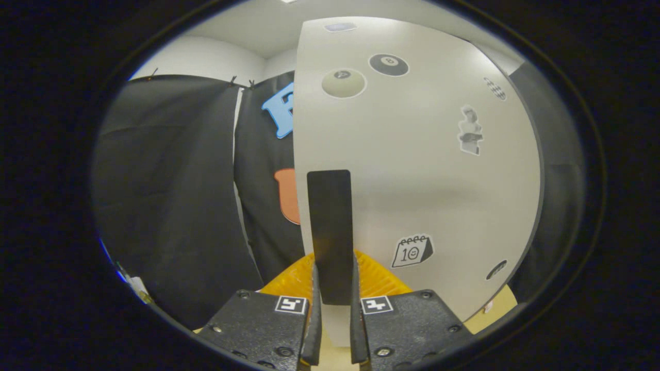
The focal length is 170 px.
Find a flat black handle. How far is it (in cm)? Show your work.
Position in the image: (330, 226)
Edges: (312, 239), (352, 237)
Apparent size = sqrt((352 - 312)^2 + (239 - 237)^2) = 40 px
Actual size: about 3.1 cm
Distance = focal length * actual size / apparent size = 170 * 3.1 / 40 = 13.2 cm
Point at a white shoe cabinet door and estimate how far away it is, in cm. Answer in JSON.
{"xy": [412, 170], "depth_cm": 15.8}
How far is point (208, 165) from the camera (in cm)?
76.1
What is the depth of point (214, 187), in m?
0.795
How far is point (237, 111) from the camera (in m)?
0.906
